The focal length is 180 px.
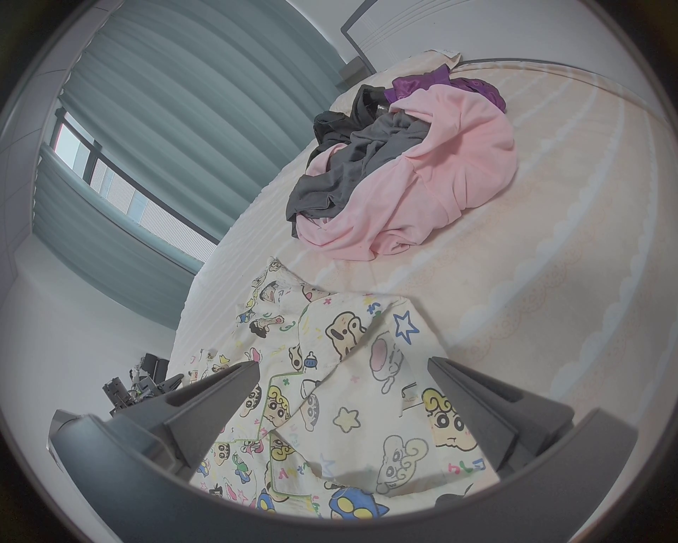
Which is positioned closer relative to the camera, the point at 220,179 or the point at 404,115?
the point at 404,115

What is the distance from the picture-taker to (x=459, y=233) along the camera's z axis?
0.159 m

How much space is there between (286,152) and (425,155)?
54.44 inches

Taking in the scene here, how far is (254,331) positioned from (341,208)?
0.740ft

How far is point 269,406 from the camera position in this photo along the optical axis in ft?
0.578

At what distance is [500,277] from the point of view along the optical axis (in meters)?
0.116

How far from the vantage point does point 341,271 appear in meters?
0.233

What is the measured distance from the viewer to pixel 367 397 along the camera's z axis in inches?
5.29

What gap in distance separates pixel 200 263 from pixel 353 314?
197.5 cm

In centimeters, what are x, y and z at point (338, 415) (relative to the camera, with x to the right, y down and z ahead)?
(0.1, 12.9, 13.8)

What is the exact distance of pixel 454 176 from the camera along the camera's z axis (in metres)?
0.144

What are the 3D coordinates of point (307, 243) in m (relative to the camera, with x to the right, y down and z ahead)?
(-0.047, -0.044, 0.281)

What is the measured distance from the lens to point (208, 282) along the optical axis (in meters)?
0.749

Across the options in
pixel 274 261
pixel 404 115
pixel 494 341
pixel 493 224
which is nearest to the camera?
pixel 494 341

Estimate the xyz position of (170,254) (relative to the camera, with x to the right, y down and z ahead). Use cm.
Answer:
(-154.7, -16.4, 131.9)

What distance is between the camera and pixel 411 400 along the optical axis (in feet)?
0.369

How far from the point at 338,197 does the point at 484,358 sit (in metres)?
0.250

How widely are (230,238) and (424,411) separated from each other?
1063mm

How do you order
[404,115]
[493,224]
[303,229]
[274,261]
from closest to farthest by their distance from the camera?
[493,224]
[404,115]
[303,229]
[274,261]

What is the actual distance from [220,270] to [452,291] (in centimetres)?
80.2

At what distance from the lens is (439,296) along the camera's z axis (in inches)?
5.69

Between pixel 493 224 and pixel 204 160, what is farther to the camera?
pixel 204 160

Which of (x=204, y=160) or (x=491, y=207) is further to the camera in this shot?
(x=204, y=160)
